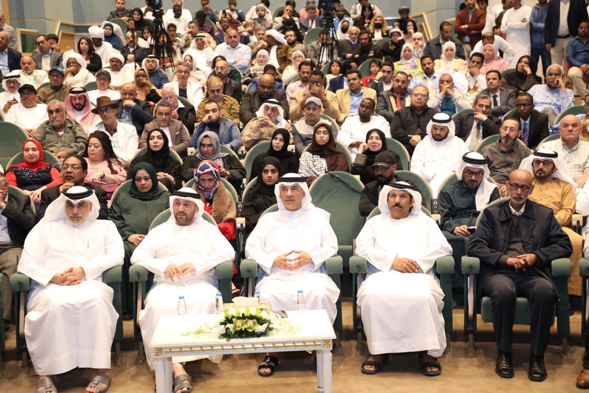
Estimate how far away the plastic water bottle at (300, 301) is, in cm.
416.4
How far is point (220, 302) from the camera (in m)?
4.066
